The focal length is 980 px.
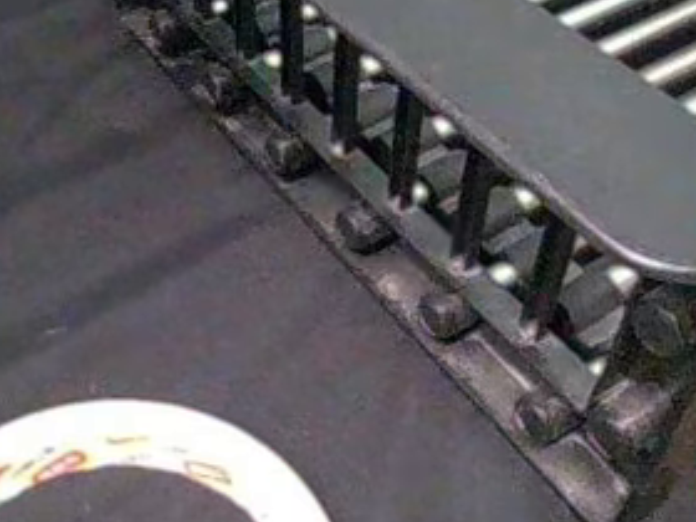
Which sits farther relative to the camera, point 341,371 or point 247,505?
point 341,371

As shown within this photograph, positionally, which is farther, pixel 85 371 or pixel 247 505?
pixel 85 371

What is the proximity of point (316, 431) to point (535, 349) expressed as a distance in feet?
0.163

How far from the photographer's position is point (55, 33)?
308 millimetres

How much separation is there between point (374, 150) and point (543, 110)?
10.9cm

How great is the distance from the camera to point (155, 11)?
0.977 ft

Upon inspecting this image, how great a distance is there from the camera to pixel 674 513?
0.655ft

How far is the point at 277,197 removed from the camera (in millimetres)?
260

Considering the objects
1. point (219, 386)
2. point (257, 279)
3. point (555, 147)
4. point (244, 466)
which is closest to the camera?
point (555, 147)

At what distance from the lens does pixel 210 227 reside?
0.252 m

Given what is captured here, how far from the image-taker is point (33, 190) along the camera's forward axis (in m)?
0.259

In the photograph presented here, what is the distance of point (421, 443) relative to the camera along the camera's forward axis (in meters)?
0.209

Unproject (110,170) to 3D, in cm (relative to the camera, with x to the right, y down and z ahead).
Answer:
(-6.5, -2.5, 26.5)

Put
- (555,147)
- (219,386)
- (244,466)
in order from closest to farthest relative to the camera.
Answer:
(555,147)
(244,466)
(219,386)

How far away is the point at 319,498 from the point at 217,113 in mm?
122

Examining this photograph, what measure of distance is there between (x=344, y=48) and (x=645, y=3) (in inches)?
5.16

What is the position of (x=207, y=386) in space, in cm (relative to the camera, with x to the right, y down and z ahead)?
(-3.1, 2.8, 21.8)

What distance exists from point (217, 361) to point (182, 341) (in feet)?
0.034

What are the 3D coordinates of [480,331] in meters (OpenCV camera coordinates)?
(0.030, 0.016, 0.222)

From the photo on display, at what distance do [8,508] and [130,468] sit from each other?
0.083 feet

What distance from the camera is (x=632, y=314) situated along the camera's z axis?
15.9 centimetres

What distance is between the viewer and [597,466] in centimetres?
19.9
